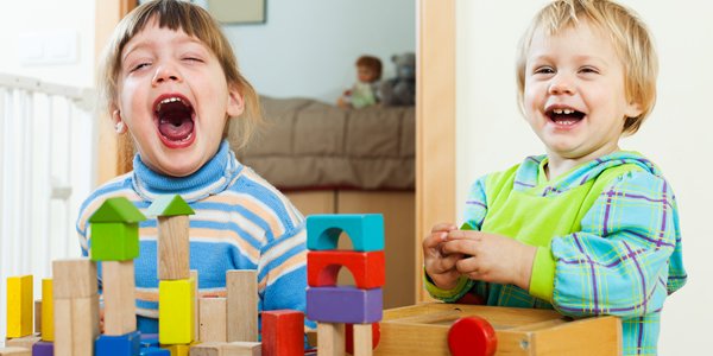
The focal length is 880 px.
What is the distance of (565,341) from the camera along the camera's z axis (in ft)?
2.77

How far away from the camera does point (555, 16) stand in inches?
45.5

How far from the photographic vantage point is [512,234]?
1.14 meters

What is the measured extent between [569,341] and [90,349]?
45cm

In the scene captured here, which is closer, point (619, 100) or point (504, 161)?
point (619, 100)

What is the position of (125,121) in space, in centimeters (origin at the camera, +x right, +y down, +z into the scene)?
(-34, -8, 129)

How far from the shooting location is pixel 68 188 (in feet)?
7.41

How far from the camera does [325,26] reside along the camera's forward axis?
421 cm

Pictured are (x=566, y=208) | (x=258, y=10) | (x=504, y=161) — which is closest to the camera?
(x=566, y=208)

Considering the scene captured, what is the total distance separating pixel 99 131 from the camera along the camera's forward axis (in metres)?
2.35

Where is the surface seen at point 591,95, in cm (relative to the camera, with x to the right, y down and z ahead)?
(30, -10, 111)

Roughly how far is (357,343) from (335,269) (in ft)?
0.24

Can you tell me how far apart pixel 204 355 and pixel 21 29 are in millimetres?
1899

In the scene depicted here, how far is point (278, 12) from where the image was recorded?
428cm

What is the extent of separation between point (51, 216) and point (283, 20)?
214cm

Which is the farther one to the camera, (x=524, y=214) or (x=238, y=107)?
(x=238, y=107)

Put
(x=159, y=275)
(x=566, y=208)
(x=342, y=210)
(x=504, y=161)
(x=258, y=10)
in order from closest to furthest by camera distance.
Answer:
1. (x=159, y=275)
2. (x=566, y=208)
3. (x=504, y=161)
4. (x=342, y=210)
5. (x=258, y=10)

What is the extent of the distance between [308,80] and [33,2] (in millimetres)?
1882

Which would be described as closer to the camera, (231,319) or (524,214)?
(231,319)

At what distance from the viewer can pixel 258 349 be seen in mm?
853

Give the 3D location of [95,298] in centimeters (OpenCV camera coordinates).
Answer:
(-23, 11, 77)

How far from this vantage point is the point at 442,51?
1.98m

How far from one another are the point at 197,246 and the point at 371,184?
5.75 ft
